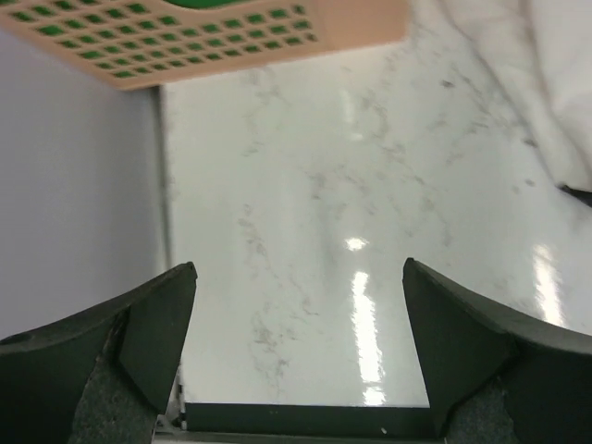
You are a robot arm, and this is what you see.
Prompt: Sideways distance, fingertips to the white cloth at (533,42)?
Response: Right: 20 cm.

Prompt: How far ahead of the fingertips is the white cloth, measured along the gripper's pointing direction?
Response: About 23 cm.

